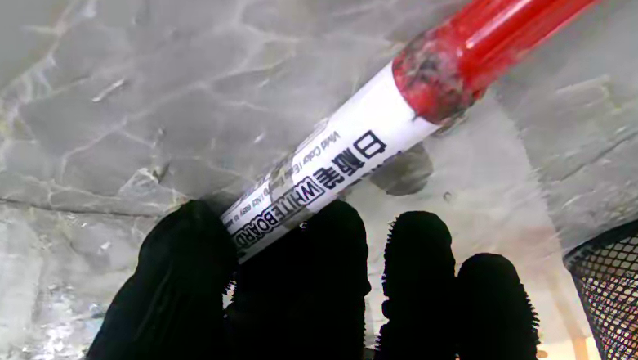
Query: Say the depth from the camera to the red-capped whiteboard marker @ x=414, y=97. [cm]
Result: 7
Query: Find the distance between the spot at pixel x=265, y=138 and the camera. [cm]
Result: 9
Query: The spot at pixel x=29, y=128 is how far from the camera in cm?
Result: 9
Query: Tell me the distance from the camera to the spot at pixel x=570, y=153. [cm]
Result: 12
